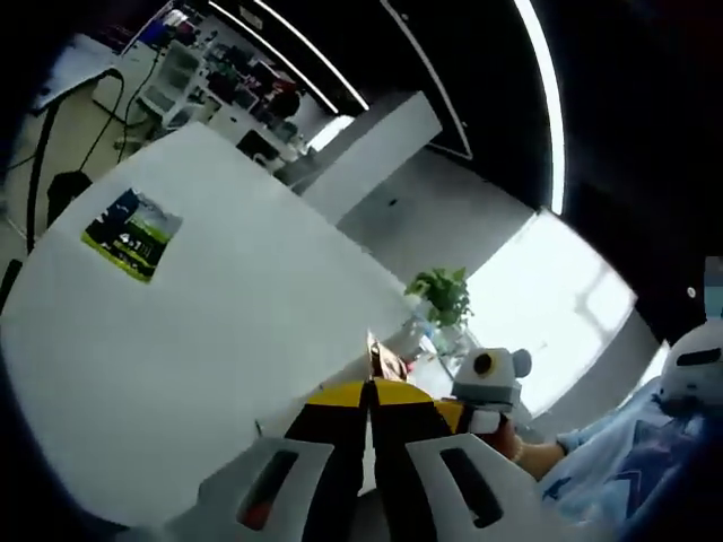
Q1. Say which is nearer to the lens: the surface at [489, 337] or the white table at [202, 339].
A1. white table at [202, 339]

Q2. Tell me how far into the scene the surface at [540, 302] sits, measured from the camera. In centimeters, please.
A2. 206.3

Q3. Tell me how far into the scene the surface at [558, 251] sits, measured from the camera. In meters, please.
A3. 2.096

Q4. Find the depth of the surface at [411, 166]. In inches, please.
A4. 151.8

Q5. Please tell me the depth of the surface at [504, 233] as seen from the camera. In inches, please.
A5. 102.5

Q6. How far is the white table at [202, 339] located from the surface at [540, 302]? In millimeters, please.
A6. 2776

